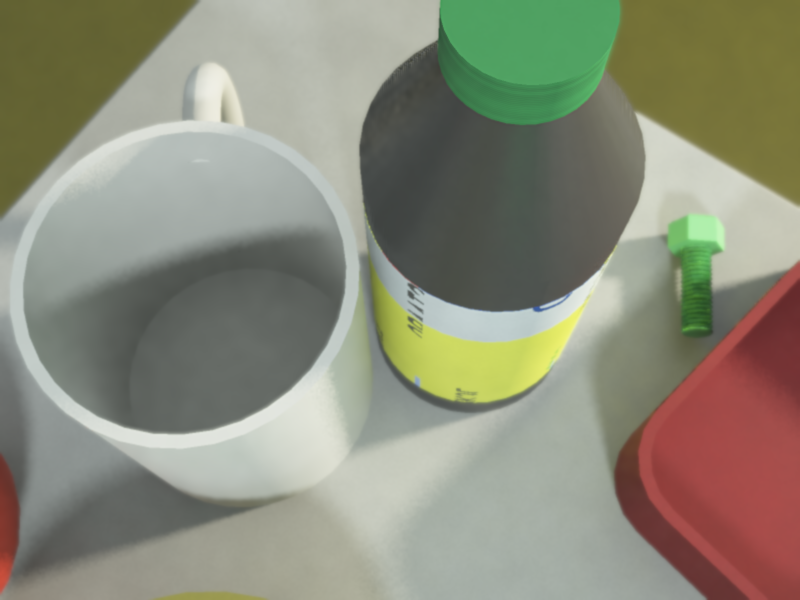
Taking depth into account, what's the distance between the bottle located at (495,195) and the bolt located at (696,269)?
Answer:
15 centimetres
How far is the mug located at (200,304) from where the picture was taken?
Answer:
32 centimetres
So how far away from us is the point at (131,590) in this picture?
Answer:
30 centimetres
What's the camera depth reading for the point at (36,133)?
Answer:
131 centimetres
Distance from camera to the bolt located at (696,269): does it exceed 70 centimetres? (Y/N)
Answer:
N
